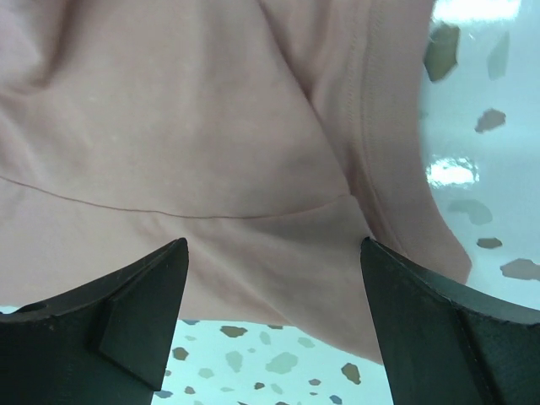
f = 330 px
- What's the left-right separation from the fingertips to the hem at 280,215? Reply in plain English.
- My estimate is 3 mm to the right.
- camera to the hem at 280,215 distance pls
Reply in plain English.
- I'd say 174 mm.
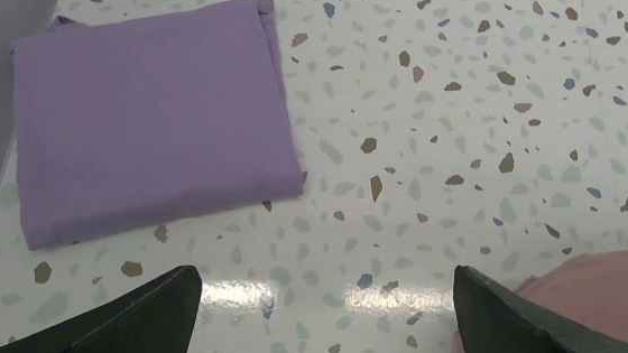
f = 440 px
- What's the left-right separation from the fingertips to the lavender t-shirt at 150,141? Reply in plain English.
- My estimate is 169 mm to the left.
- camera to the lavender t-shirt at 150,141 distance pls
Reply in plain English.
- I'd say 391 mm.
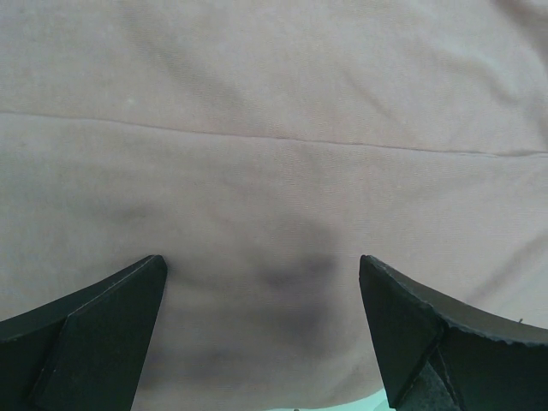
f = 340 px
- What's the left-right separation from the fingertips to the cloth at 274,171? Reply in plain English.
- My estimate is 6 mm to the right.
- camera to the cloth at 274,171 distance pls
Reply in plain English.
- I'd say 165 mm.
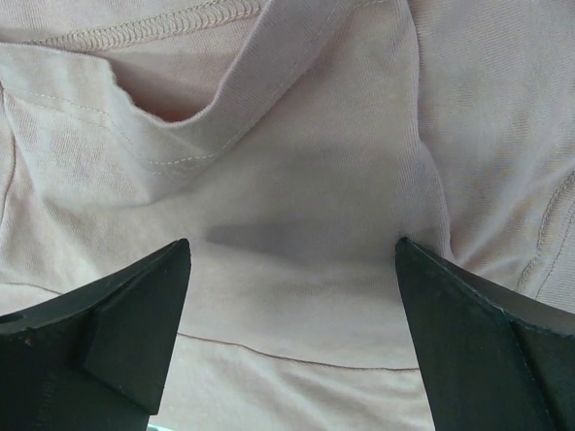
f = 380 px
- What's the left-right separation from the fingertips to the pink cloth at 299,344? Reply in plain English.
- My estimate is 3 mm to the right.
- camera to the neckline at 171,24 distance pls
Reply in plain English.
- I'd say 123 mm.
